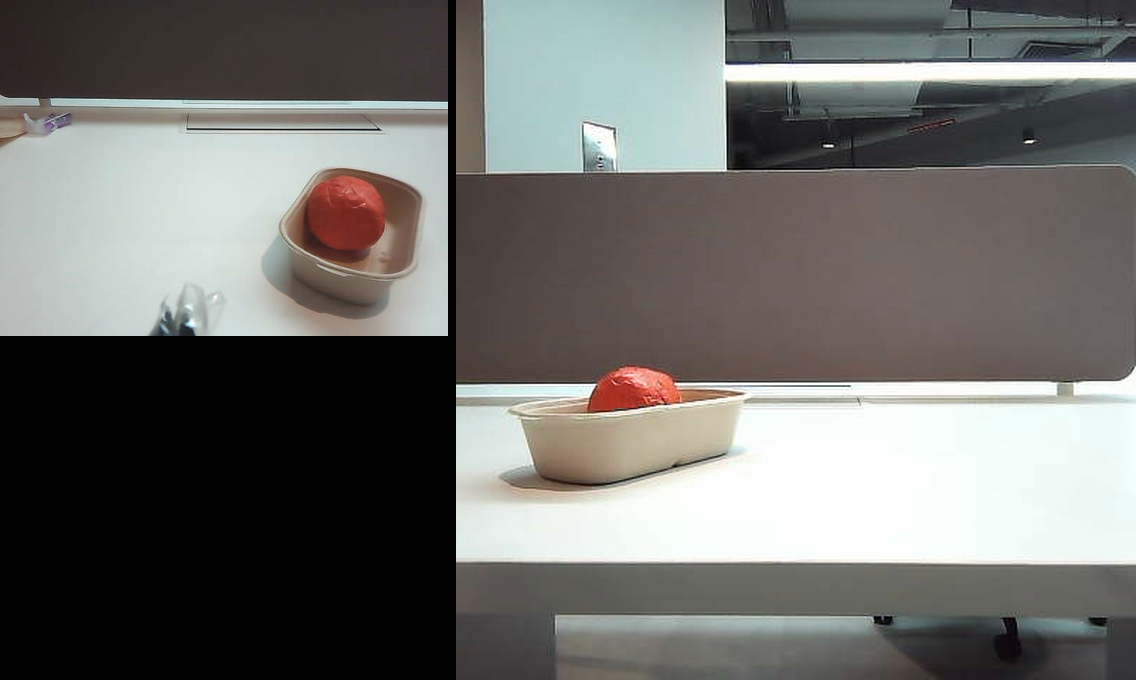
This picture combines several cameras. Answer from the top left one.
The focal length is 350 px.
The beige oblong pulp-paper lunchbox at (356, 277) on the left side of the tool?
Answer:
no
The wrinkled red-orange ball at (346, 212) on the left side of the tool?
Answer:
no
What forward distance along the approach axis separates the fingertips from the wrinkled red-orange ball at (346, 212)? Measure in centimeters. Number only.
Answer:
20.8
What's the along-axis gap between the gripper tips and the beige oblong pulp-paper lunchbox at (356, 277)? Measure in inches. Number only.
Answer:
5.4
